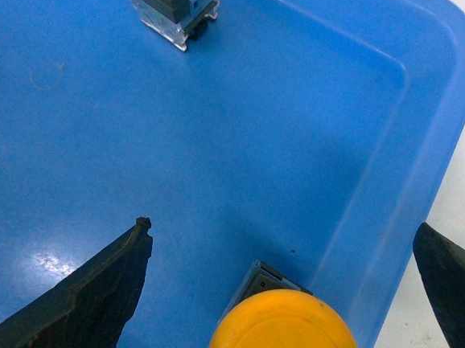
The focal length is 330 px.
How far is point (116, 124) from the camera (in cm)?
17.0
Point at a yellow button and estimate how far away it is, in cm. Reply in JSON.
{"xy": [281, 319], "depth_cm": 7.6}
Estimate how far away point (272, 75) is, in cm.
18.1
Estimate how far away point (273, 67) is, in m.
0.182
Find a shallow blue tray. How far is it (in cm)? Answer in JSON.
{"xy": [409, 162], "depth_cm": 14.6}
